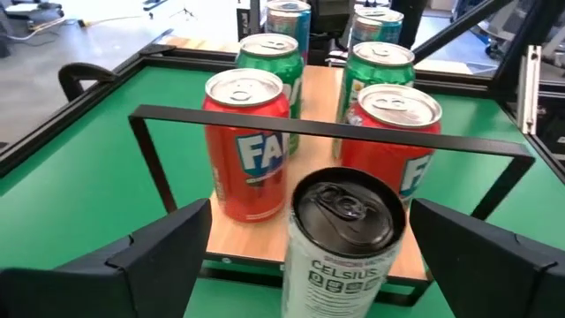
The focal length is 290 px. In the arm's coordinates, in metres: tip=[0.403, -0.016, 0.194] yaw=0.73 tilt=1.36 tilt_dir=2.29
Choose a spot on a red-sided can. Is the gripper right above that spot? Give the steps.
Red-sided can: at (248, 151)
Spot straight below the gripper: (306, 250)
Offset right in the image ≈ -0.035 m
Offset up in the image ≈ 0.087 m
Image right, in the arm's axes = (cos(yaw), sin(yaw)) = (cos(0.73), sin(0.73)) = (0.745, 0.667)
Image up, in the arm's axes = (-sin(yaw), cos(yaw)) = (-0.667, 0.745)
Move = offset right · image right + offset up · image up = -0.035 · (0.745, 0.667) + 0.087 · (-0.667, 0.745) = (-0.084, 0.041) m
New position = tip + move = (0.403, -0.016) + (-0.084, 0.041) = (0.319, 0.025) m
Length of the move = √((-0.084)² + 0.041²) = 0.093 m
Lined up (within 0.02 m)? 0.093 ≥ 0.02, so no
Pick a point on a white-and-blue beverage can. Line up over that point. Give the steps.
White-and-blue beverage can: at (287, 25)
Spot straight below the gripper: (306, 250)
Offset right in the image ≈ -0.011 m
Offset up in the image ≈ 0.268 m
Image right, in the arm's axes = (cos(yaw), sin(yaw)) = (cos(0.73), sin(0.73)) = (0.745, 0.667)
Image up, in the arm's axes = (-sin(yaw), cos(yaw)) = (-0.667, 0.745)
Move = offset right · image right + offset up · image up = -0.011 · (0.745, 0.667) + 0.268 · (-0.667, 0.745) = (-0.187, 0.192) m
New position = tip + move = (0.403, -0.016) + (-0.187, 0.192) = (0.216, 0.176) m
Length of the move = √((-0.187)² + 0.192²) = 0.268 m
Lined up to begin with (within 0.02 m)? 0.268 ≥ 0.02, so no
